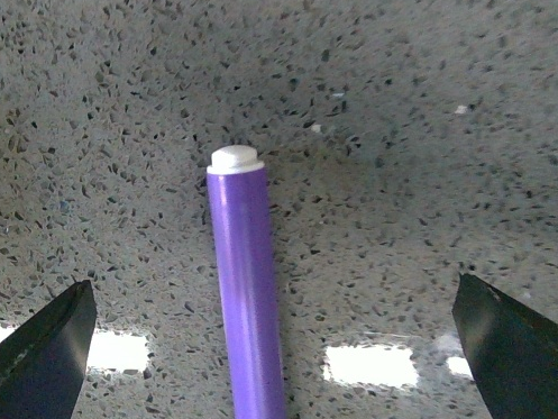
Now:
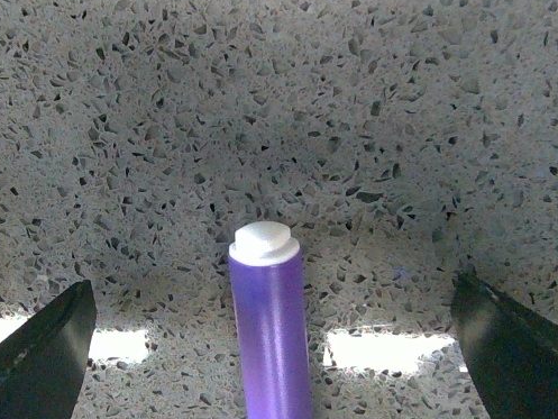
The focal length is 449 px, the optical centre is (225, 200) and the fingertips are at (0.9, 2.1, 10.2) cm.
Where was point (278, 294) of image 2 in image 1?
[245, 201]
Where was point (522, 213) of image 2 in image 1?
[448, 143]
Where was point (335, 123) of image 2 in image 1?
[293, 67]
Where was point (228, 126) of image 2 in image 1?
[207, 70]
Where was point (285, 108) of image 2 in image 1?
[253, 55]
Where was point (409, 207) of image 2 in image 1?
[355, 137]
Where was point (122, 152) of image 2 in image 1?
[123, 91]
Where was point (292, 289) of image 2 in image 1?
[257, 197]
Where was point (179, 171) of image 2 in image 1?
[168, 107]
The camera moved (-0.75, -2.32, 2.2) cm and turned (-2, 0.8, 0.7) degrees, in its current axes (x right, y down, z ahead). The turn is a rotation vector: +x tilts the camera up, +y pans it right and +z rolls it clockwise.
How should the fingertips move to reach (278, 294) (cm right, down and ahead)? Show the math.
Same point in image 1: (245, 201)
Lens distortion: small
Without the rotation = (245, 201) rotated by (2, -0.8, -0.7) degrees = (239, 185)
Disparity in y = 185 − 294 = -109 px
Pixels from centre = 185 − 200 = -15 px
Depth = (focal length × move down − pixels from centre × move ahead) ÷ disparity = (449 × (-2.32) − (-15) × 2.2) ÷ (-109) = (-1041.68 − (-33)) ÷ (-109) = -1008.68 ÷ (-109) = 9.3 cm
Right of the camera = (x − centre x) × depth ÷ focal length = (278 − 225) × 9.3 ÷ 449 = 1.1 cm
Down from the camera = (y − centre y) × depth ÷ focal length = (294 − 200) × 9.3 ÷ 449 = 1.9 cm
From the fingertips = (right, down, depth) − fingertips = (1.1, 1.9, 9.3) − (0.9, 2.1, 10.2) = (0.2, -0.2, -0.9) cm
If I closed now, would that point be between the fingertips? yes
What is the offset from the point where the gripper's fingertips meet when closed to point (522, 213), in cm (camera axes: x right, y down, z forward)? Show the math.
Same point in image 1: (448, 143)
Lens distortion: small
Without the rotation = (448, 143) rotated by (2, -0.8, -0.7) degrees = (441, 125)
Disparity in y = 125 − 213 = -88 px
Pixels from centre = 125 − 200 = -75 px
Depth = (focal length × move down − pixels from centre × move ahead) ÷ disparity = (449 × (-2.32) − (-75) × 2.2) ÷ (-88) = (-1041.68 − (-165)) ÷ (-88) = -876.68 ÷ (-88) = 10.0 cm
Right of the camera = (x − centre x) × depth ÷ focal length = (522 − 225) × 10.0 ÷ 449 = 6.6 cm
Down from the camera = (y − centre y) × depth ÷ focal length = (213 − 200) × 10.0 ÷ 449 = 0.3 cm
From the fingertips = (right, down, depth) − fingertips = (6.6, 0.3, 10.0) − (0.9, 2.1, 10.2) = (5.7, -1.8, -0.2) cm
If I closed now, would that point be between the fingertips? no
